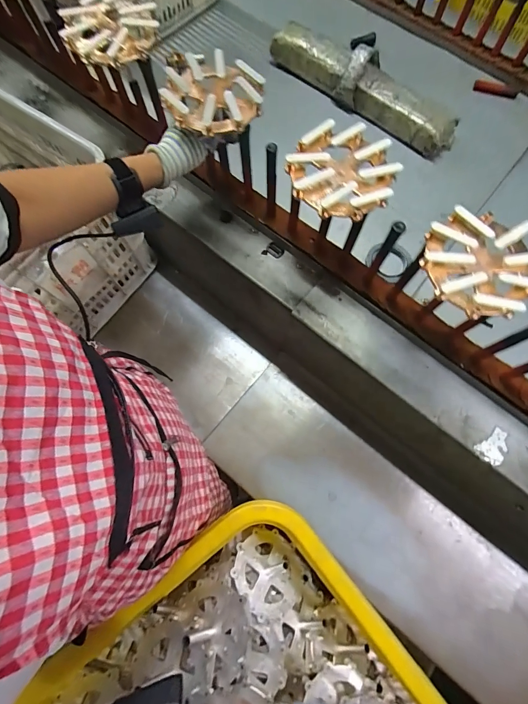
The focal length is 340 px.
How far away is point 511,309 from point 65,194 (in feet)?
1.787

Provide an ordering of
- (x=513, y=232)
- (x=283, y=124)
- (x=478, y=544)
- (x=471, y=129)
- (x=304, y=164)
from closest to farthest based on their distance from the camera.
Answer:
(x=513, y=232), (x=304, y=164), (x=478, y=544), (x=471, y=129), (x=283, y=124)

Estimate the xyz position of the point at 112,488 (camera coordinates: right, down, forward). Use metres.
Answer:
(-0.120, 0.108, 0.268)

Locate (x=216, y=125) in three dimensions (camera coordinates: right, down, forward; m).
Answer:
(-0.063, -0.302, 0.459)

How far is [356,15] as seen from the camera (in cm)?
89.1

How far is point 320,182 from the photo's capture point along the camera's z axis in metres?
0.430

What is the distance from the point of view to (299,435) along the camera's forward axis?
68.0 cm

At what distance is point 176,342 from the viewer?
0.745m

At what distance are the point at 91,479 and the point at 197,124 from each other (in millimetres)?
456

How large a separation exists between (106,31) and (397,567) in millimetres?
996

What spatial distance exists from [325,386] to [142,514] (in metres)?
0.451

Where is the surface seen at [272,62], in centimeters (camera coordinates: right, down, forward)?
(2.1, -67.4, 79.9)

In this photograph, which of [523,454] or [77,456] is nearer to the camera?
[77,456]

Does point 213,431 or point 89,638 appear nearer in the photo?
point 89,638

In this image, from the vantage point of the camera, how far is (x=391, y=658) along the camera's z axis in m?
0.458

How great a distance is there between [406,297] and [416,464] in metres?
0.329

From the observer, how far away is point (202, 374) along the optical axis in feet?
2.334

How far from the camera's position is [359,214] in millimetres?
416

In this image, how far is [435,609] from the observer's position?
567mm

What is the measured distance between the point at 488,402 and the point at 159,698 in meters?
0.559

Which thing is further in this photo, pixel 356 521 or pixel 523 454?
pixel 356 521

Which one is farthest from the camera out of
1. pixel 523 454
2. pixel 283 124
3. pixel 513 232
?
pixel 283 124

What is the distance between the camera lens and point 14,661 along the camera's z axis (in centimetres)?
19.0
